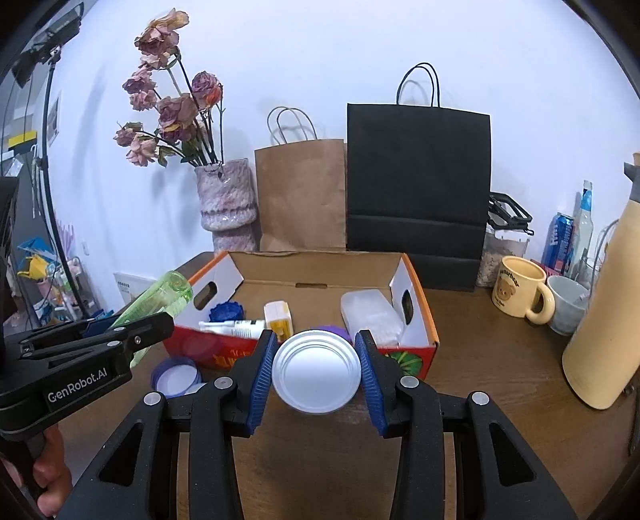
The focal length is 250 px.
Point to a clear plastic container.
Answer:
(369, 312)

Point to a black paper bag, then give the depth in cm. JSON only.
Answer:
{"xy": [418, 192], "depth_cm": 36.4}

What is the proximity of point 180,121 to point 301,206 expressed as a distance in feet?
0.968

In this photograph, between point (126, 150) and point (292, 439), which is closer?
point (292, 439)

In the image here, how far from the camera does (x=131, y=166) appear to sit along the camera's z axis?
63.3 cm

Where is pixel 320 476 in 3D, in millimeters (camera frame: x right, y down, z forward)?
(3, 173, 155)

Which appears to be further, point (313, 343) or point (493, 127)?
point (493, 127)

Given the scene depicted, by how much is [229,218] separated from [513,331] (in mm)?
562

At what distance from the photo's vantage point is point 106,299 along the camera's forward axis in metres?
1.114

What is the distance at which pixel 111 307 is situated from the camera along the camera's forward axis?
1124mm

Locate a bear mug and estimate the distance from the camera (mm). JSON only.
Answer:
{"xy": [518, 291], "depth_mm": 296}

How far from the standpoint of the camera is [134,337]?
110 mm

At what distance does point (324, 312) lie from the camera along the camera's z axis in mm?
372

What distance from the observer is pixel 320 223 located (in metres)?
0.473

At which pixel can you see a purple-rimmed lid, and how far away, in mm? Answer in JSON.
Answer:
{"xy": [173, 374], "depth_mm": 254}

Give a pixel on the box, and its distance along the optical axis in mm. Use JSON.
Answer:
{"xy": [417, 290], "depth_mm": 289}

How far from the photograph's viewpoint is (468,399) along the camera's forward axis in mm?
61

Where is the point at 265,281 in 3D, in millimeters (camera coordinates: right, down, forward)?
(-98, 18, 460)

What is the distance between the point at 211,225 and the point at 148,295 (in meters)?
0.360

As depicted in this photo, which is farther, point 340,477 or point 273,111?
point 273,111

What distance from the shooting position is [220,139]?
20.18 inches

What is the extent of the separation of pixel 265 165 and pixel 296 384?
48.7 cm

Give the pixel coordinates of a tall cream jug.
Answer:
(603, 320)
